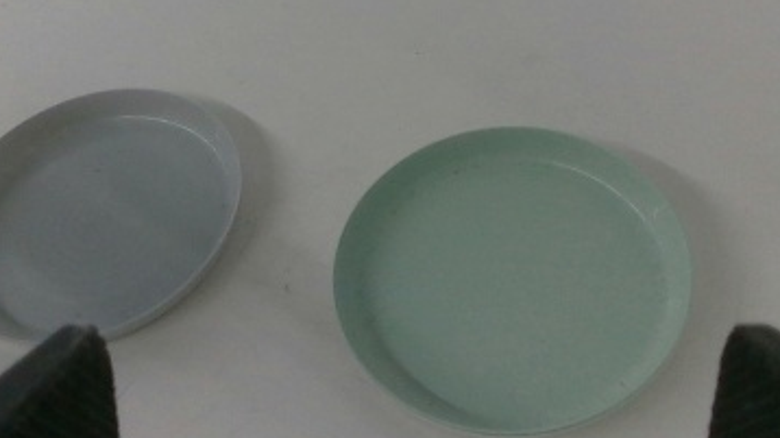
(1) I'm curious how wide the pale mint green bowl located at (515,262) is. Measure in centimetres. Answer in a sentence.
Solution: Side to side, the width of the pale mint green bowl located at (515,262) is about 18.5 cm.
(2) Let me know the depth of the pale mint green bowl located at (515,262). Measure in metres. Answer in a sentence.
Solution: Along the camera's viewing axis, the pale mint green bowl located at (515,262) is 0.532 m out.
